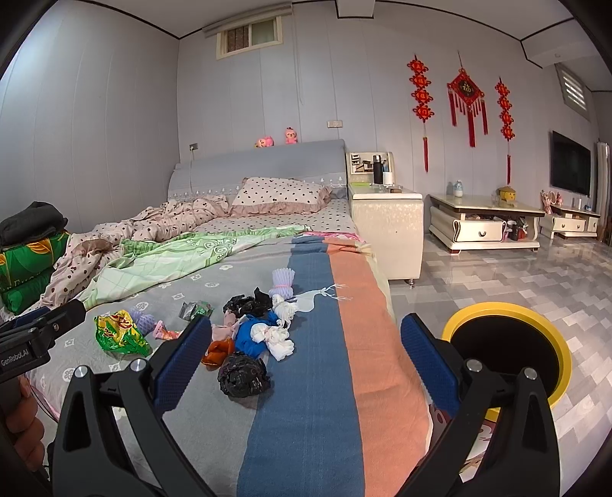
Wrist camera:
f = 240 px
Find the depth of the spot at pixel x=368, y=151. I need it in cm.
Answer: 227.9 cm.
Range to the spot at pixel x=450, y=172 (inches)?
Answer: 86.4 in.
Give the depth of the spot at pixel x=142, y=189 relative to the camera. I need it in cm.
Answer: 195.7 cm.
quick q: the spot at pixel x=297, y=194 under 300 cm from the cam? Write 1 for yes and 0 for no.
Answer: 1
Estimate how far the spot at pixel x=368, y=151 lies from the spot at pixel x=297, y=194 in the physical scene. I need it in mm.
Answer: 1063 mm.
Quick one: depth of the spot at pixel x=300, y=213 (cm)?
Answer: 174.2 cm.
